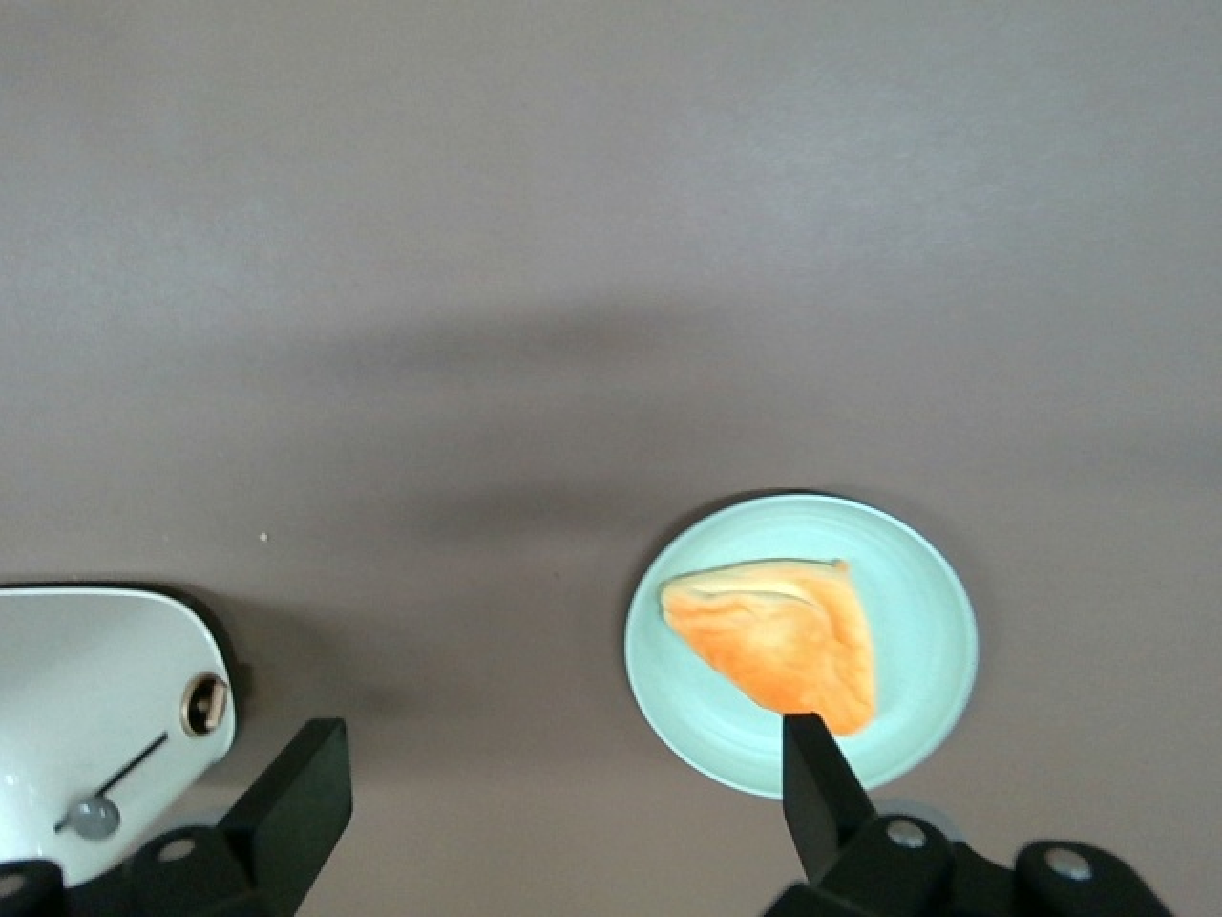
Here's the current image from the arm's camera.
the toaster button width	2.4cm
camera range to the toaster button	36.7cm
